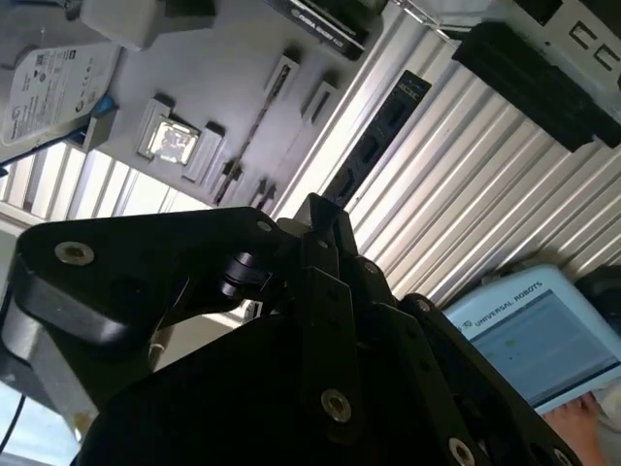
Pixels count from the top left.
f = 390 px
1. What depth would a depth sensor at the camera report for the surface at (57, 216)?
around 38.8 centimetres
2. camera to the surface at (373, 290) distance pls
around 10.9 centimetres
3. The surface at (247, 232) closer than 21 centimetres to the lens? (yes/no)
yes
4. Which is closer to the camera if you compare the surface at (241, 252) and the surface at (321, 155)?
the surface at (241, 252)
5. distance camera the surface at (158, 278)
around 7.7 centimetres
